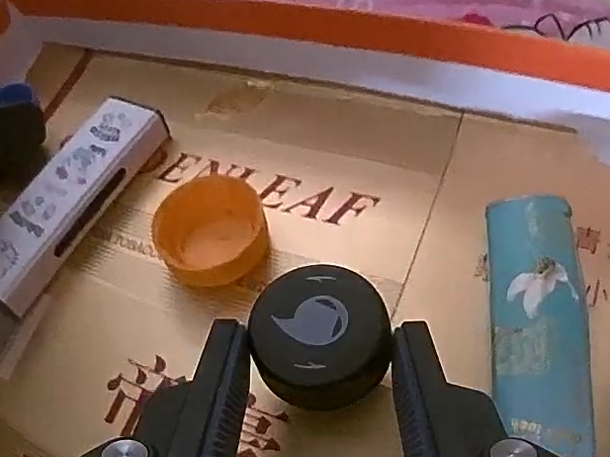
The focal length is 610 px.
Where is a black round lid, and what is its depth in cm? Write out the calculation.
Location: (316, 325)
Opposite edges: (294, 270), (348, 403)
Apparent span = √((348 - 294)² + (403 - 270)²) = 144 px
True span ≈ 3.0 cm
Depth = focal length · true span / apparent span = 610 · 3.0 / 144 = 12.7 cm
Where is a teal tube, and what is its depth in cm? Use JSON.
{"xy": [542, 389], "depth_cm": 11.5}
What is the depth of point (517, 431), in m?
0.112
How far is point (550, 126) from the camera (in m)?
0.169
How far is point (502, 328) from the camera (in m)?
0.128
